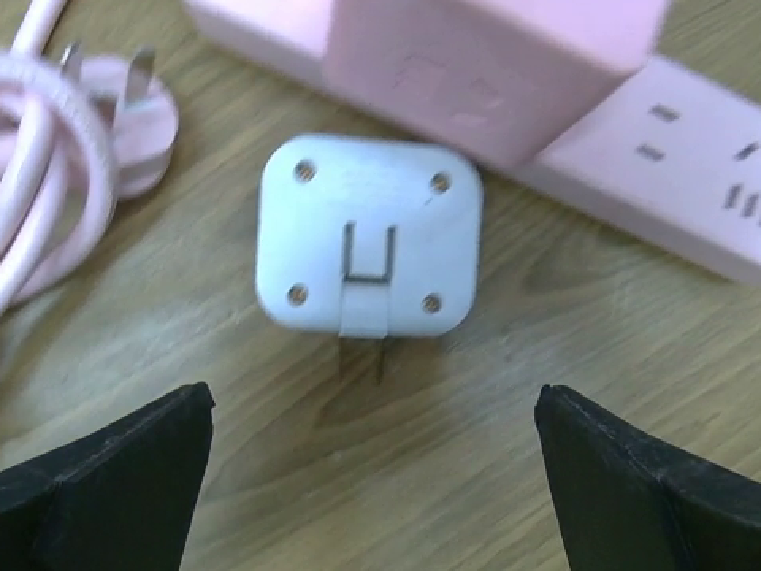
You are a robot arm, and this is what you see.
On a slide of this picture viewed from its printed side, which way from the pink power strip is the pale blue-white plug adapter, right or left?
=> Left
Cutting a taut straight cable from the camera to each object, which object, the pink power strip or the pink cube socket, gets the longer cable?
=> The pink power strip
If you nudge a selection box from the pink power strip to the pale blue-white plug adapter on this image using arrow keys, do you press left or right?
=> Left
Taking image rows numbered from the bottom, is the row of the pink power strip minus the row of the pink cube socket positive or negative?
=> Negative
